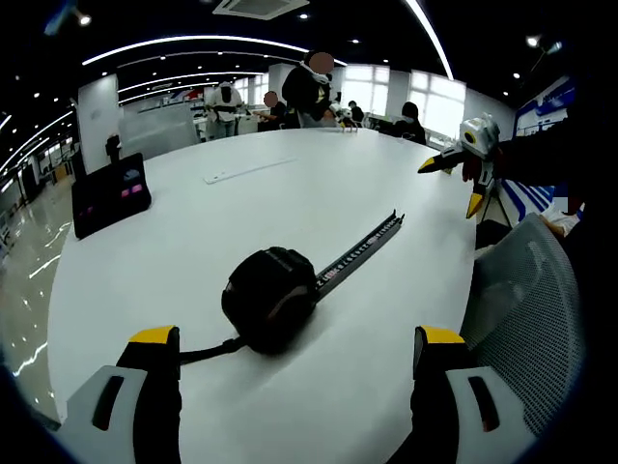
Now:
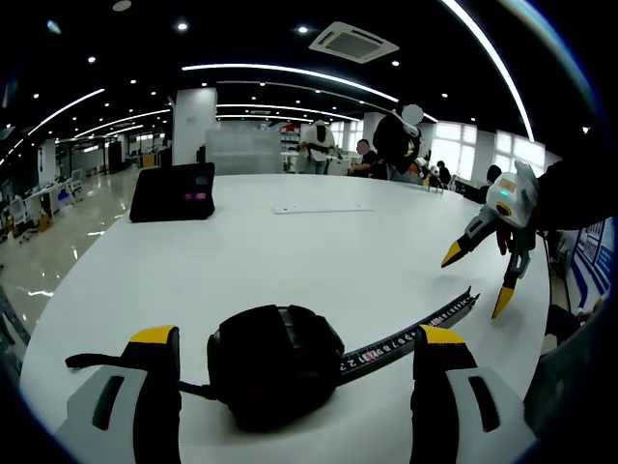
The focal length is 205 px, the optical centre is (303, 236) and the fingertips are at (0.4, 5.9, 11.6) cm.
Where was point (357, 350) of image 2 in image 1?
[320, 273]
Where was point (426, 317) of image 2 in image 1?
[363, 238]
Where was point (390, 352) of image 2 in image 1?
[344, 269]
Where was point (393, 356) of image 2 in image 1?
[347, 271]
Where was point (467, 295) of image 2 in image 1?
[394, 216]
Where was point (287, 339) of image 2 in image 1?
[282, 267]
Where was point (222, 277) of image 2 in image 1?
[189, 254]
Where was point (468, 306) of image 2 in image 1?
[397, 225]
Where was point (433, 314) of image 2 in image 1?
[368, 234]
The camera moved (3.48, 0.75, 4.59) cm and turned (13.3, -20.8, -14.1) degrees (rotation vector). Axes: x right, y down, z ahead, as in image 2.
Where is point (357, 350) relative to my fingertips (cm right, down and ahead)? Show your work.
Match in image 1: (320, 273)
Lens distortion: too large to triangulate
Depth: about 16.2 cm
Right of the camera: about 4.9 cm
Down from the camera: about 10.5 cm
Offset = (right, down, depth) - fingertips = (4.9, 10.5, 16.2) - (0.4, 5.9, 11.6) = (4.5, 4.6, 4.6) cm
Would closing now pinch that exact spot? no
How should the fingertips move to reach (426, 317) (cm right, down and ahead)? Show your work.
Match in image 1: (363, 238)
Lens distortion: too large to triangulate
Depth: about 19.5 cm
Right of the camera: about 14.4 cm
Down from the camera: about 9.6 cm
Offset = (right, down, depth) - fingertips = (14.4, 9.6, 19.5) - (0.4, 5.9, 11.6) = (14.0, 3.7, 7.9) cm
Would closing now pinch that exact spot? no
